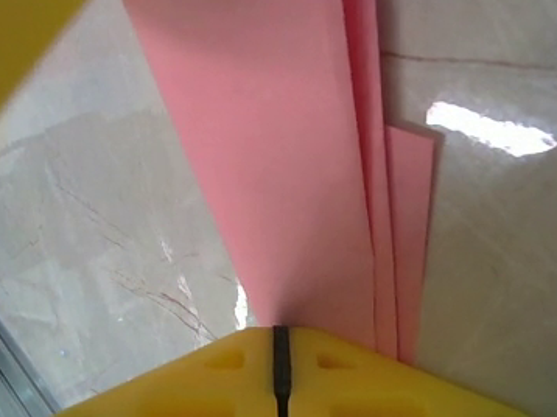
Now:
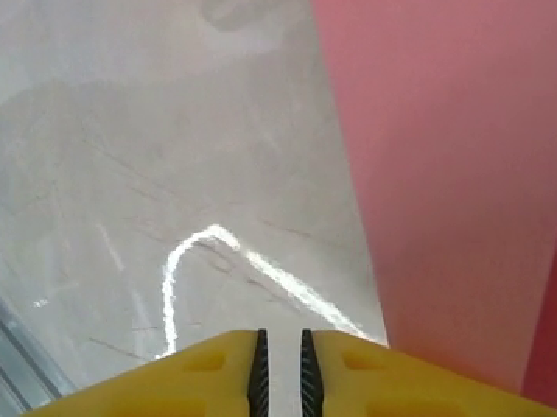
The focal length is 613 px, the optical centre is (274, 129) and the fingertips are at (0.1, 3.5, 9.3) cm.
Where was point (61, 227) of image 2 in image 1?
[51, 272]
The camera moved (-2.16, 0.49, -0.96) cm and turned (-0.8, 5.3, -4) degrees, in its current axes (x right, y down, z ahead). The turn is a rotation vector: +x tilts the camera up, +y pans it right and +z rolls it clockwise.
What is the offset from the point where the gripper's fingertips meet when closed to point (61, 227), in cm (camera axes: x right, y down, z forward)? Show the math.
Match in image 1: (51, 272)
Lens distortion: small
Without the rotation = (51, 272) rotated by (0.8, -5.3, 4) degrees = (-24, 250)
Parallax in x = -24 - 61 = -85 px
Pixels from centre = -24 - 274 = -298 px
Depth = (focal length * move right - pixels from centre * move ahead) / parallax = (613 * (-2.16) - (-298) * (-0.96)) / (-85) = (-1324.08 - 286.08) / (-85) = -1610.16 / (-85) = 18.9 cm
Right of the camera = (x - centre x) * depth / focal length = (61 - 274) * 18.9 / 613 = -6.6 cm
Down from the camera = (y - centre y) * depth / focal length = (227 - 129) * 18.9 / 613 = 3.0 cm
Offset = (right, down, depth) - fingertips = (-6.6, 3.0, 18.9) - (0.1, 3.5, 9.3) = (-6.7, -0.5, 9.6) cm
Would closing now pinch that exact spot? no
